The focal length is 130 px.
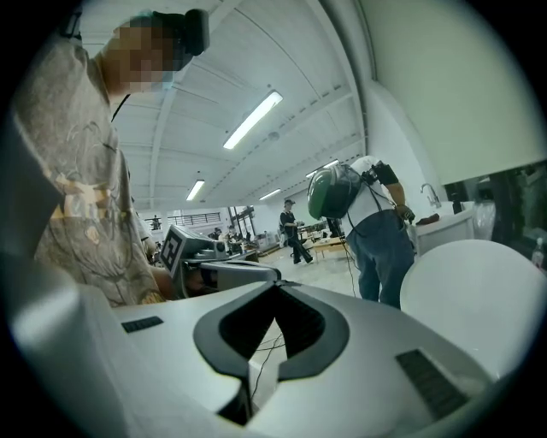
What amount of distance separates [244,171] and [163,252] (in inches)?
136.42

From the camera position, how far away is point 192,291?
158 millimetres

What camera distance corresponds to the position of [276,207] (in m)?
4.959

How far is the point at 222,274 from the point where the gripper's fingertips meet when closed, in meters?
0.071

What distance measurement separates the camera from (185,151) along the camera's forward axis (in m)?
2.039

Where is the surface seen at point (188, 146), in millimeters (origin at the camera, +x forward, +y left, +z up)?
(1947, 1580, 1312)

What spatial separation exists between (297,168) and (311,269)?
3.238 m

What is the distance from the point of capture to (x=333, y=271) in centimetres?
223.1

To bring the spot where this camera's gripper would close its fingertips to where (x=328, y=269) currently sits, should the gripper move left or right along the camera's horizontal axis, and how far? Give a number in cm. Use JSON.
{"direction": "right", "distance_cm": 111.0}

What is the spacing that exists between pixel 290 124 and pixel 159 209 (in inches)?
178.71

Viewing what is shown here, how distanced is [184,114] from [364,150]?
5018mm

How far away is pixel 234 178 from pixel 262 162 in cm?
93.2

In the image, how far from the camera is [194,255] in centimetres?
17.3

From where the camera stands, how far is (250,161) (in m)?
2.958

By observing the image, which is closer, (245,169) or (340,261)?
(340,261)

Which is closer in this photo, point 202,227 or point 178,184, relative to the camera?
point 178,184

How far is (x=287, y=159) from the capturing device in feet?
11.922

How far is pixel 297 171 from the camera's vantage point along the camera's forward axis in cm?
427.7

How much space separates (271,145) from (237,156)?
882 mm

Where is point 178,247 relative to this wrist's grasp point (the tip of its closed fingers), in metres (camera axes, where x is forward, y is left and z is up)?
(0.052, 0.131, 0.010)

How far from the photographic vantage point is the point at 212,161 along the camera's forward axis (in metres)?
2.663

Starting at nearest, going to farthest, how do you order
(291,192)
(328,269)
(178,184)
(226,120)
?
(226,120), (328,269), (178,184), (291,192)

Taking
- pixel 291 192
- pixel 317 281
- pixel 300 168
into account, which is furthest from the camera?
pixel 291 192

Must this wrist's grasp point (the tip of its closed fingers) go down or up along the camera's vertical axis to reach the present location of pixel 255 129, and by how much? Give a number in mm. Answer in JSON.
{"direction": "up", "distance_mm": 1729}

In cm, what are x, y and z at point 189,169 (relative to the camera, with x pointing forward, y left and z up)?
(260.7, 198.7, 112.5)

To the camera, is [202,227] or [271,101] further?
[202,227]

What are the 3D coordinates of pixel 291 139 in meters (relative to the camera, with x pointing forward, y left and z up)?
(2.725, -0.415, 1.839)
